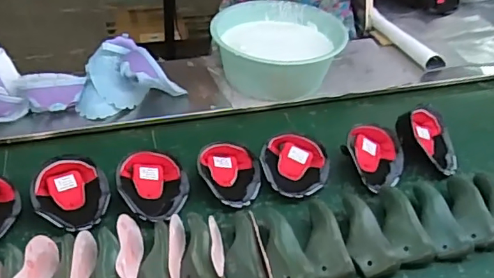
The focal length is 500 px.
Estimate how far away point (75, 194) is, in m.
0.86
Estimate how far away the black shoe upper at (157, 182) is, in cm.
90.7
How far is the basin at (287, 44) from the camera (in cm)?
123.3
